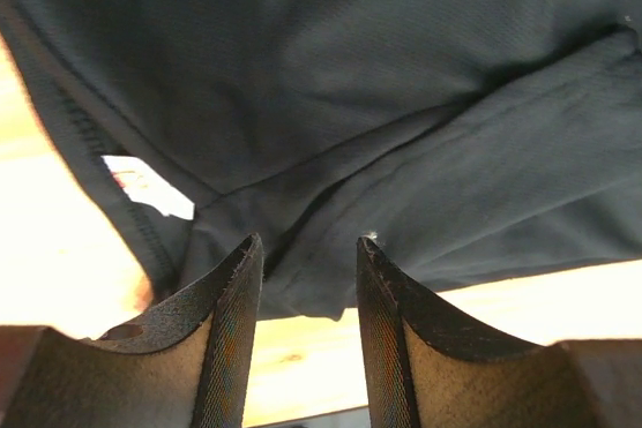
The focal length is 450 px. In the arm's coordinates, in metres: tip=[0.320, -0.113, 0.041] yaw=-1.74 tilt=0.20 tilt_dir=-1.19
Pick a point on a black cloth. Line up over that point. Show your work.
Black cloth: at (438, 79)
Where the gripper would land: (299, 204)
Gap right in the image ≈ 0.048 m
Gap up in the image ≈ 0.043 m
Image right, in the arm's axes = (cos(yaw), sin(yaw)) = (cos(-1.74), sin(-1.74)) = (-0.168, -0.986)
Image up, in the arm's axes = (-sin(yaw), cos(yaw)) = (0.986, -0.168)
Move = gap right × image right + gap up × image up = 0.048 × (-0.168, -0.986) + 0.043 × (0.986, -0.168) = (0.034, -0.055) m
Target = tip + move = (0.320, -0.113) + (0.034, -0.055) = (0.354, -0.168) m
Distance to move = √(0.034² + (-0.055)²) = 0.065 m
Lined up before moving (within 0.02 m)? 0.065 ≥ 0.02, so no
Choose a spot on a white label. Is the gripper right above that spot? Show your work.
White label: at (143, 185)
Where the gripper would land: (299, 204)
Gap right in the image ≈ -0.053 m
Gap up in the image ≈ 0.008 m
Image right, in the arm's axes = (cos(yaw), sin(yaw)) = (cos(-1.74), sin(-1.74)) = (-0.168, -0.986)
Image up, in the arm's axes = (-sin(yaw), cos(yaw)) = (0.986, -0.168)
Move = gap right × image right + gap up × image up = -0.053 × (-0.168, -0.986) + 0.008 × (0.986, -0.168) = (0.017, 0.051) m
Target = tip + move = (0.320, -0.113) + (0.017, 0.051) = (0.337, -0.062) m
Distance to move = √(0.017² + 0.051²) = 0.054 m
Lined up (within 0.02 m)? 0.054 ≥ 0.02, so no
